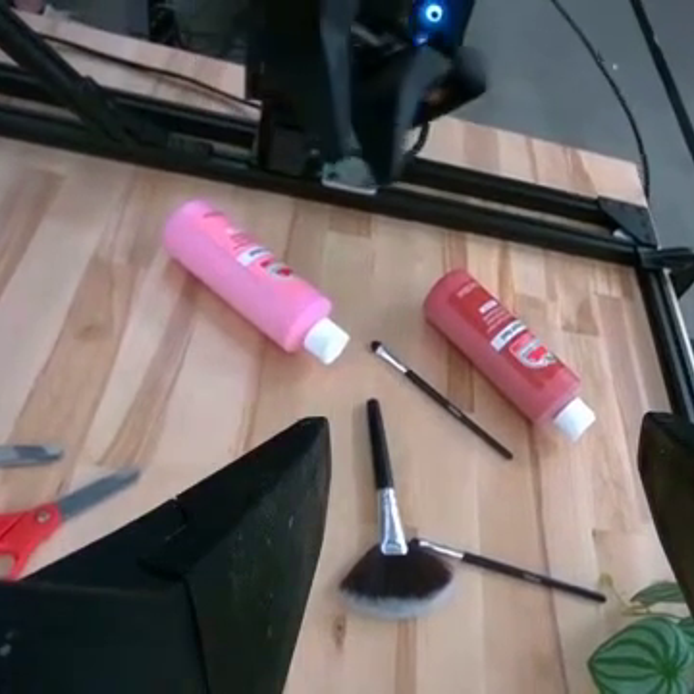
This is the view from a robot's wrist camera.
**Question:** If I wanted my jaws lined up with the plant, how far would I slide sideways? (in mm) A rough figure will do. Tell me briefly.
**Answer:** For the plant: 104 mm right.

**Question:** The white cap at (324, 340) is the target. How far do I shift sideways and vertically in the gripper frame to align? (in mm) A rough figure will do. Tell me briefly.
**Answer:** The gripper should go 95 mm left and 103 mm down.

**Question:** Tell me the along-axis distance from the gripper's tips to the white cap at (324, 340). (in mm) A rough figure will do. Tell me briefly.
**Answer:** Estimated 331 mm.

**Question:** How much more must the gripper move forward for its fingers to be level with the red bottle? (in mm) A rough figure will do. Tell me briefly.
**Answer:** 369 mm forward.

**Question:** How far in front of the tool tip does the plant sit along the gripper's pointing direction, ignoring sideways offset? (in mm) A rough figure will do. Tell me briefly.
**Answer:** I'd say 162 mm.

